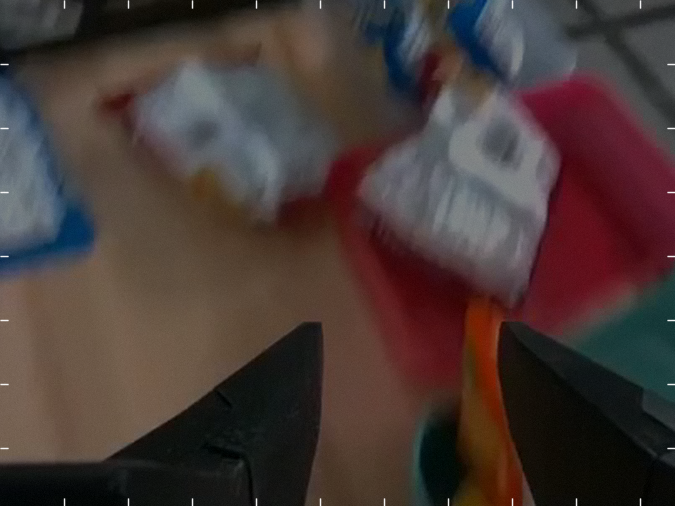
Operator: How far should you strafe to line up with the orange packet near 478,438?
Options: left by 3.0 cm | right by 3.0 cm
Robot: right by 3.0 cm
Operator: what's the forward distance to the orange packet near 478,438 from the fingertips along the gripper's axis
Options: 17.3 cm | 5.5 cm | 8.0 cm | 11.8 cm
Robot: 8.0 cm
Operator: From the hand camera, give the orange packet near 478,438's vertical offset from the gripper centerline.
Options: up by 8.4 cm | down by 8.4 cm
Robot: down by 8.4 cm
